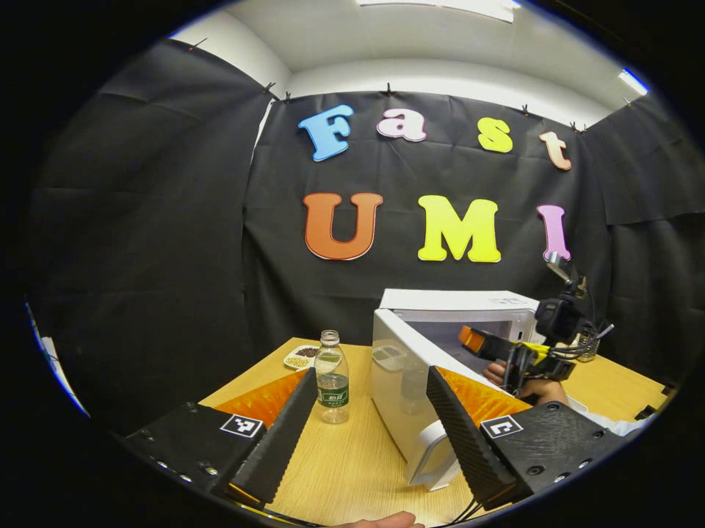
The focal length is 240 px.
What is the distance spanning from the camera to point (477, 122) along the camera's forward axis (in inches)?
31.38

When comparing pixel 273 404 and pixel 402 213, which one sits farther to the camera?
pixel 402 213

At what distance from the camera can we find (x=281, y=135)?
3.107ft

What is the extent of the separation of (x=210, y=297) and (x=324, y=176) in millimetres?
714

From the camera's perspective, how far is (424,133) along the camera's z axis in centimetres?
83.9

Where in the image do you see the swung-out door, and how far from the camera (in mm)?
[400, 389], 256 mm

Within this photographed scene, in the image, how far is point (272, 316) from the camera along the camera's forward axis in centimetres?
92.7

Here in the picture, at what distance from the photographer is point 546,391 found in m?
0.139

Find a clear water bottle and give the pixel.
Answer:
[333, 378]

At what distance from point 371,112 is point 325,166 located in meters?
0.392

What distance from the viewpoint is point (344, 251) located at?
2.869ft

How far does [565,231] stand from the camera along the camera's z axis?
68.5 cm

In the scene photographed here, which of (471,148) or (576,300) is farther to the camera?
(471,148)

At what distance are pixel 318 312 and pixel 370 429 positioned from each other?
1.959 feet

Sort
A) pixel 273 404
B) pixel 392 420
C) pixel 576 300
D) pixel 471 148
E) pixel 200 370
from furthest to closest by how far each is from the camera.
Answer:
pixel 471 148 > pixel 200 370 > pixel 392 420 > pixel 576 300 > pixel 273 404

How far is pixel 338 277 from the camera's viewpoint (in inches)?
34.43

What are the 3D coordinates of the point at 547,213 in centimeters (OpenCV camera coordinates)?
(80.6, -24.9, 71.0)

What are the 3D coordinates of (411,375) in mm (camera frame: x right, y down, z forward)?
(61, 138, 222)

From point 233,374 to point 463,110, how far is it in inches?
69.01
